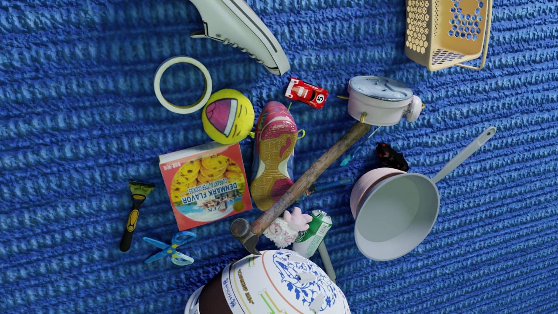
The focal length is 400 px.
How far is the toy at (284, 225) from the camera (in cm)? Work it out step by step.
Opposite edges: (275, 245), (309, 214)
Physical size parallel to the image plane: about 9.3 cm
Size in the image = sqrt((309 - 275)^2 + (245 - 214)^2) = 46 px
Distance from the camera = focal length * physical size / size in the image = 400 * 9.3 / 46 = 80.9 cm
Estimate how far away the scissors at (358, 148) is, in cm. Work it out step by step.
Opposite edges: (340, 166), (380, 126)
Physical size parallel to the image plane: about 11.1 cm
Size in the image = sqrt((380 - 340)^2 + (166 - 126)^2) = 57 px
Distance from the camera = focal length * physical size / size in the image = 400 * 11.1 / 57 = 77.9 cm
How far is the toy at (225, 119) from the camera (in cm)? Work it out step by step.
Opposite edges: (228, 88), (228, 144)
Physical size parallel to the image plane: about 9.5 cm
Size in the image = 144 - 88 = 56 px
Distance from the camera = focal length * physical size / size in the image = 400 * 9.5 / 56 = 67.9 cm
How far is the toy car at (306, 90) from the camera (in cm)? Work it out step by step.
Opposite edges: (287, 86), (325, 101)
Physical size parallel to the image plane: about 7.5 cm
Size in the image = sqrt((325 - 287)^2 + (101 - 86)^2) = 41 px
Distance from the camera = focal length * physical size / size in the image = 400 * 7.5 / 41 = 73.2 cm
